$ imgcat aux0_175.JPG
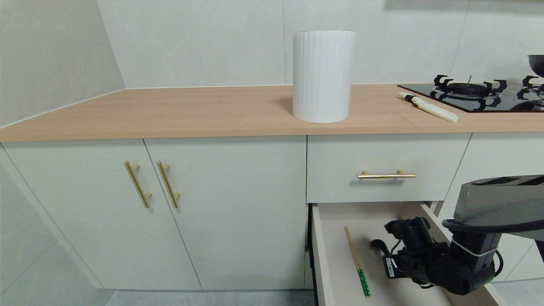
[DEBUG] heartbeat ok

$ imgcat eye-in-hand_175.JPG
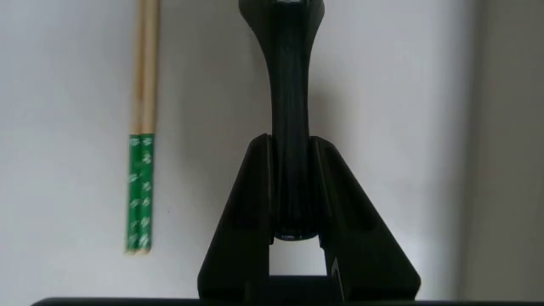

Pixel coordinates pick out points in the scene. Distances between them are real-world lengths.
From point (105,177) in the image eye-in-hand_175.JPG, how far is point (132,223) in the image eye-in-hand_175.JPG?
3.4 cm
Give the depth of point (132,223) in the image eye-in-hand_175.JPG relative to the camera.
17.8 cm
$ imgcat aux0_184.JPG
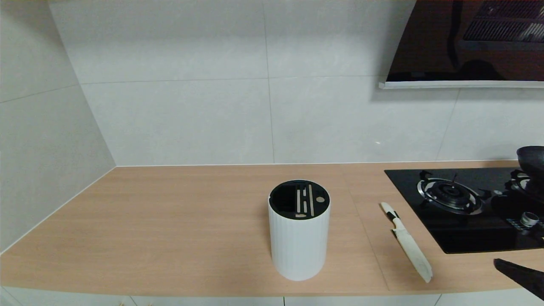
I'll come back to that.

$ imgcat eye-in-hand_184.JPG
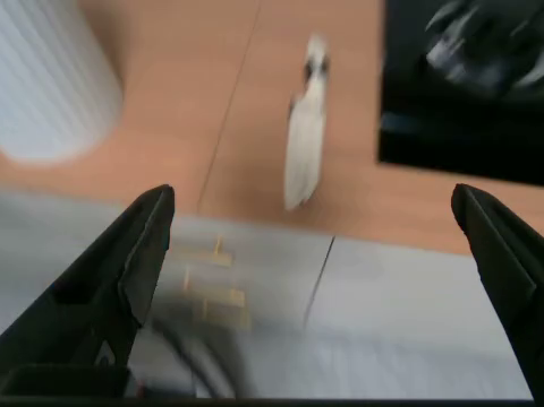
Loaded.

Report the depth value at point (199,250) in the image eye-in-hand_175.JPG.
17.9 cm
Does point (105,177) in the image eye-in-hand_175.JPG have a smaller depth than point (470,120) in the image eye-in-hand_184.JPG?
yes
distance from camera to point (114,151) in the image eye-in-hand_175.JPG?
17.0 cm
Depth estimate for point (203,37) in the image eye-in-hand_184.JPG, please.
46.1 cm
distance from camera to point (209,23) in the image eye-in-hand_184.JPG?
47.2 cm
